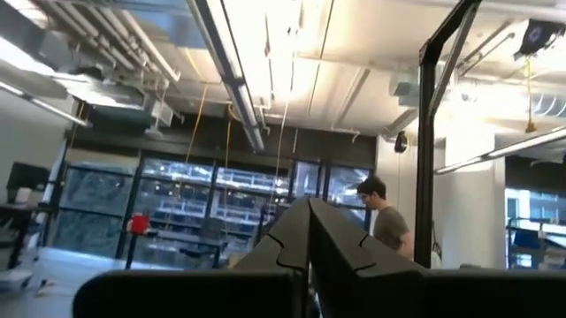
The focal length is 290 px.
the point at 441,191 depth estimate: 13.5 ft
the point at 66,179 depth value: 16.3 ft
3D distance between the point at 66,179 and the point at 17,130: 4.3 ft
nearer of the point at 128,113 and the point at 23,33: The point at 23,33
distance from camera to the point at 17,130: 12.8 ft
the point at 339,166 observed depth: 16.2 ft
